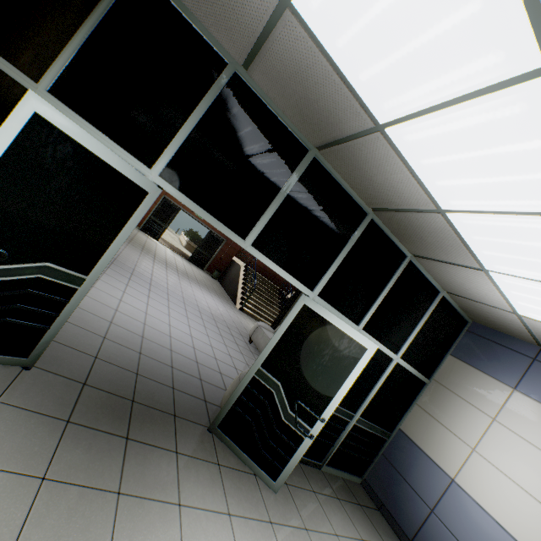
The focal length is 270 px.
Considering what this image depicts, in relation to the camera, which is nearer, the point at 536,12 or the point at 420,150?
the point at 536,12

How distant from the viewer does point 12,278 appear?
2.04 metres

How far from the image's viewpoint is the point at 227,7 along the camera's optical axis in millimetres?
1933

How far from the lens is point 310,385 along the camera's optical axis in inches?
122

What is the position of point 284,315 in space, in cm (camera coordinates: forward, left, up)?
(886, -46, -148)

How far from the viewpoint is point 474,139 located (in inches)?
64.2

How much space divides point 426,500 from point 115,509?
13.4 ft

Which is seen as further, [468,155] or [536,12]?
[468,155]

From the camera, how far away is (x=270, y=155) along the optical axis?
9.00 feet

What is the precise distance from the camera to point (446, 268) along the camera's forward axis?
341cm

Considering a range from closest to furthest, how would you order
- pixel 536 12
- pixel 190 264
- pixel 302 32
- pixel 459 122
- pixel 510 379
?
pixel 536 12
pixel 459 122
pixel 302 32
pixel 510 379
pixel 190 264

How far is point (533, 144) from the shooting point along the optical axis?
145cm

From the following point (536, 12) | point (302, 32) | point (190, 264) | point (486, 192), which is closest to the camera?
point (536, 12)

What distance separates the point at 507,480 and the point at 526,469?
0.25 metres

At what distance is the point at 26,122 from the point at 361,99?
2245 millimetres

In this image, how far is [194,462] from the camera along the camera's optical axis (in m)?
2.64

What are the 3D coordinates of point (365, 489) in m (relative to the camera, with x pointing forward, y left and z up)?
(4.37, -1.54, -3.54)

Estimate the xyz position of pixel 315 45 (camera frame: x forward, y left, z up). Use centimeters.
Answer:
(176, -29, 147)

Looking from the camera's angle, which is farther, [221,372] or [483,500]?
[221,372]

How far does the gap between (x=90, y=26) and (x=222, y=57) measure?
3.26 feet

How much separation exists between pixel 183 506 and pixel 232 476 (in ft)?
2.46

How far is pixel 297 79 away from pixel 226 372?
15.1 ft

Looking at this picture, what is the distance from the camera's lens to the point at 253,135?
2641mm
